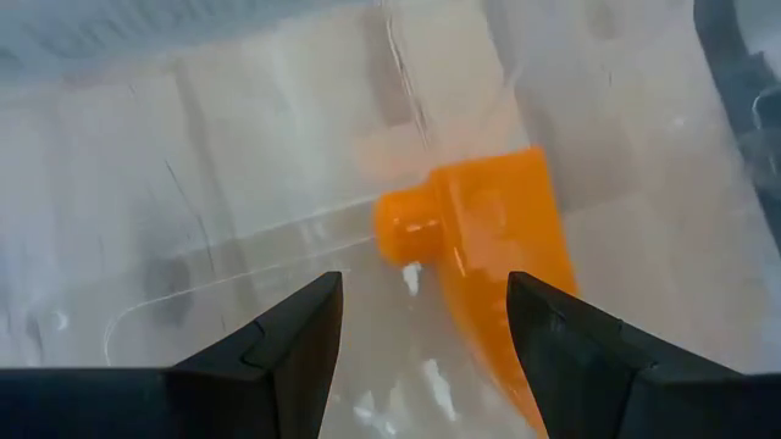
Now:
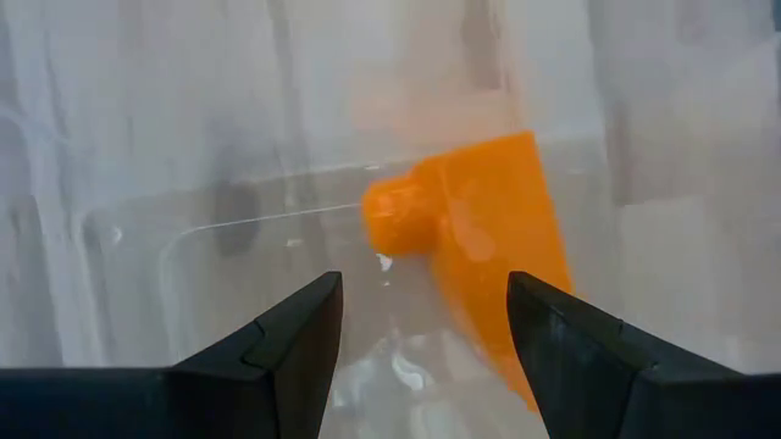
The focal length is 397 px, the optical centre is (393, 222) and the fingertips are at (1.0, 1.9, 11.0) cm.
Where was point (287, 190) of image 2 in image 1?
[215, 259]
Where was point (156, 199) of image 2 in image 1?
[93, 283]
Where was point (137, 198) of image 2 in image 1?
[75, 285]
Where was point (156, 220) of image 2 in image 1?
[95, 303]
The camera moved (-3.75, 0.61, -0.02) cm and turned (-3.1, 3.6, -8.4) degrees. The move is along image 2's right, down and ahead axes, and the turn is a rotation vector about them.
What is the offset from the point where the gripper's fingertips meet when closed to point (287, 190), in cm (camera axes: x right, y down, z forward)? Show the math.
Match in image 1: (215, 259)
Lens distortion: small
Corrected for the turn = (215, 259) rotated by (3.1, -3.6, 8.4) degrees = (183, 209)
Disparity in x = 183 − 287 = -104 px
Pixels from centre = 183 − 393 = -210 px
Depth = (focal length × move right − pixels from centre × move ahead) ÷ disparity = (397 × (-3.75) − (-210) × (-0.02)) ÷ (-104) = (-1488.75 − 4.2) ÷ (-104) = -1492.95 ÷ (-104) = 14.4 cm
Right of the camera = (x − centre x) × depth ÷ focal length = (287 − 393) × 14.4 ÷ 397 = -3.8 cm
Down from the camera = (y − centre y) × depth ÷ focal length = (190 − 222) × 14.4 ÷ 397 = -1.2 cm
Offset = (right, down, depth) − fingertips = (-3.8, -1.2, 14.4) − (1.0, 1.9, 11.0) = (-4.8, -3.1, 3.4) cm
If I closed now, would that point be between the fingertips? no
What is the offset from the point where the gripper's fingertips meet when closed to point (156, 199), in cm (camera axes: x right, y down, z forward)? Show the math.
Match in image 1: (93, 283)
Lens distortion: small
Corrected for the turn = (93, 283) rotated by (3.1, -3.6, 8.4) degrees = (49, 215)
Disparity in x = 49 − 156 = -107 px
Pixels from centre = 49 − 393 = -344 px
Depth = (focal length × move right − pixels from centre × move ahead) ÷ disparity = (397 × (-3.75) − (-344) × (-0.02)) ÷ (-107) = (-1488.75 − 6.88) ÷ (-107) = -1495.63 ÷ (-107) = 14.0 cm
Right of the camera = (x − centre x) × depth ÷ focal length = (156 − 393) × 14.0 ÷ 397 = -8.4 cm
Down from the camera = (y − centre y) × depth ÷ focal length = (199 − 222) × 14.0 ÷ 397 = -0.8 cm
Offset = (right, down, depth) − fingertips = (-8.4, -0.8, 14.0) − (1.0, 1.9, 11.0) = (-9.4, -2.7, 3.0) cm
If I closed now, would that point be between the fingertips? no
